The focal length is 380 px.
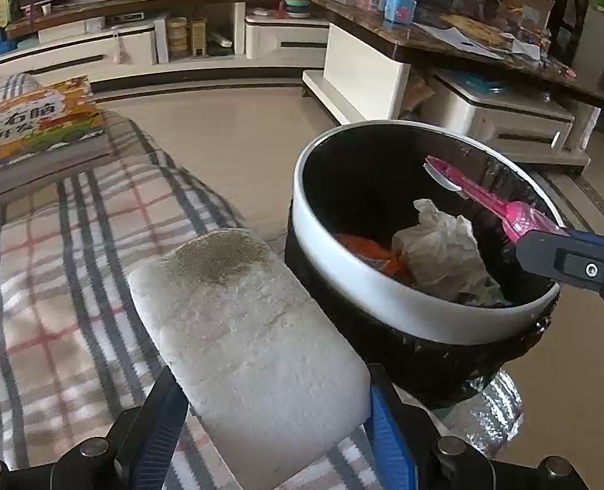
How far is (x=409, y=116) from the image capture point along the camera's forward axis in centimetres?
123.0

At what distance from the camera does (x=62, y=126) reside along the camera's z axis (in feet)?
0.877

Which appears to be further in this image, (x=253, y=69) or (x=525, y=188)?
(x=253, y=69)

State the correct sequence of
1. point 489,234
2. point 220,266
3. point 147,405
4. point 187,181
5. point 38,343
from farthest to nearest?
point 489,234 → point 187,181 → point 38,343 → point 220,266 → point 147,405

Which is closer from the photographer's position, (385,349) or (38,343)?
(38,343)

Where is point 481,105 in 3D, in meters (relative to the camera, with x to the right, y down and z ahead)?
(0.566, -0.444, 1.054)

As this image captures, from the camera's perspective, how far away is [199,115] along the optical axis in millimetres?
1379

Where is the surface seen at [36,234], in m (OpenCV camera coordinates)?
(-0.166, -0.010, 0.200)

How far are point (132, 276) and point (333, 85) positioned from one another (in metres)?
1.407

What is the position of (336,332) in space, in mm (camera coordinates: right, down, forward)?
(10, 25, 108)

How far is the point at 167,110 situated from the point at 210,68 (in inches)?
11.97

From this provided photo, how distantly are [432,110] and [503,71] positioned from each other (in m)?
0.304

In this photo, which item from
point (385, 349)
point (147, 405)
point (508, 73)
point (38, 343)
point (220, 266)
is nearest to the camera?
point (147, 405)

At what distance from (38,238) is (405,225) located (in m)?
0.298

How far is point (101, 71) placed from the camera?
1.381m

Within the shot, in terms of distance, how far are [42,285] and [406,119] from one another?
4.065ft

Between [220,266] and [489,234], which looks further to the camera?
[489,234]

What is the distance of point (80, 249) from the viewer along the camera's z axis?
19.4 centimetres

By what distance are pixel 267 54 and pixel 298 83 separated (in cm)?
20.2

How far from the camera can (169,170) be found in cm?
25.8

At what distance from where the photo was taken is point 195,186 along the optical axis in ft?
0.804

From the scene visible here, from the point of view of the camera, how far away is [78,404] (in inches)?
5.49

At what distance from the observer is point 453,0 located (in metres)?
1.232
